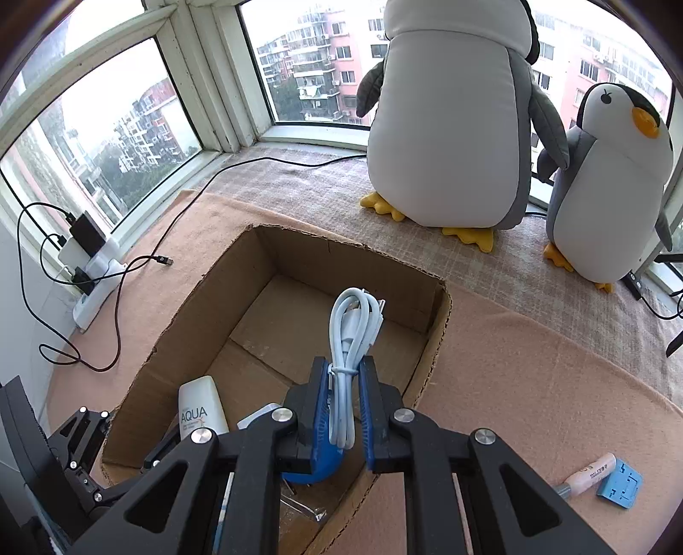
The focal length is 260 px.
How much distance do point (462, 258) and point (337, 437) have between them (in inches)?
7.90

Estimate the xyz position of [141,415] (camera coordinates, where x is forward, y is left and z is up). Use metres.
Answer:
(0.152, 0.164, -0.096)

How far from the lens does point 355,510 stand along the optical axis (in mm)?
92

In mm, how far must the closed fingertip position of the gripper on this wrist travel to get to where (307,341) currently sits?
82

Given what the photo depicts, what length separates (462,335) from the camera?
194mm

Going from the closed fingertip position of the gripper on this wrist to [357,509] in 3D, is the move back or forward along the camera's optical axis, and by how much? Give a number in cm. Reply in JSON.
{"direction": "back", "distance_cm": 3.8}

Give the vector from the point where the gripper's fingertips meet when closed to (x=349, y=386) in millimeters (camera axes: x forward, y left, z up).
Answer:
(-17, -2, -3)

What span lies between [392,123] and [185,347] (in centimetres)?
26.0

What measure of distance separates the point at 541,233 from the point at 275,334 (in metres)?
0.309

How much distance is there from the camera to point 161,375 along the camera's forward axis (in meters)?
0.166

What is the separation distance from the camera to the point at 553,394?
15.2cm

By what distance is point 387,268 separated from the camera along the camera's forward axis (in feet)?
0.547

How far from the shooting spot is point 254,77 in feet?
1.119

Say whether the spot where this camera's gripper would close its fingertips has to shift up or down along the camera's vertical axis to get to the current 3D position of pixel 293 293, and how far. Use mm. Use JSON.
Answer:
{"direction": "up", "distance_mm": 40}

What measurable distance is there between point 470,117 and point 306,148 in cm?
31.5

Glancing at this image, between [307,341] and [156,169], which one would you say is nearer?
[307,341]

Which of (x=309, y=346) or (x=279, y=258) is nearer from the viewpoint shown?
(x=309, y=346)

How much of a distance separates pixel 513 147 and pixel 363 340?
0.199m

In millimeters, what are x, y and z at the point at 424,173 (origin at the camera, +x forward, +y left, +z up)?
(209, -73, 110)

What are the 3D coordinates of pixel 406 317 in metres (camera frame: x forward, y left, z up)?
(0.194, -0.048, -0.016)

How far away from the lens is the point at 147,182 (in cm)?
36.8

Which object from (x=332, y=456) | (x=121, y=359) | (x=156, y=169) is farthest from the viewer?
(x=156, y=169)

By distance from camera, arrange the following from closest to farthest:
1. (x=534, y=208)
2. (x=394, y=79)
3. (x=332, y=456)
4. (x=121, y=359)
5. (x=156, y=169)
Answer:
(x=332, y=456) < (x=394, y=79) < (x=121, y=359) < (x=534, y=208) < (x=156, y=169)

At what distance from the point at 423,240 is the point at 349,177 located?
0.150m

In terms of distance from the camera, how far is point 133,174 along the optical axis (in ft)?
1.100

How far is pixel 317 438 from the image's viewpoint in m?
0.069
